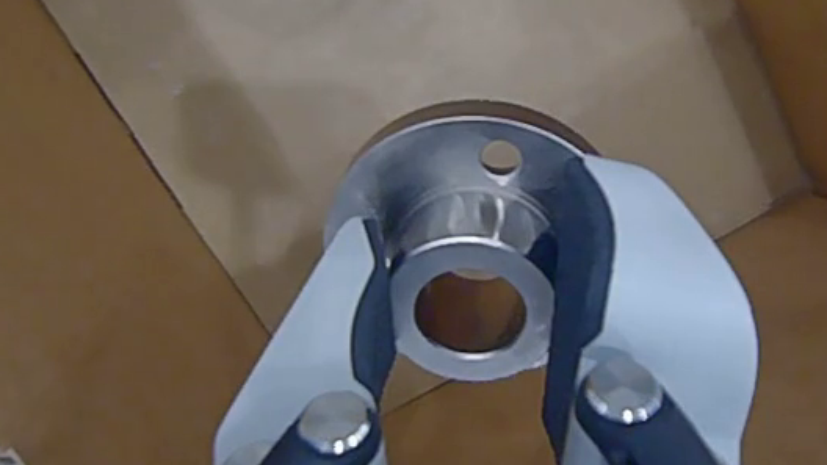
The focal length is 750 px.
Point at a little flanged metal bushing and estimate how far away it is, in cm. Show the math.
Location: (456, 313)
Endpoints: (421, 366), (475, 103)
Span in the image = sqrt((475 - 421)**2 + (366 - 103)**2) = 268 px
Real span ~ 4.6 cm
Distance from the camera = focal length * real span / span in the image = 750 * 4.6 / 268 = 12.9 cm
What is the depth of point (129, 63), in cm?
26.1
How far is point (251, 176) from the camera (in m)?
0.275
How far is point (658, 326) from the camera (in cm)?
9.4
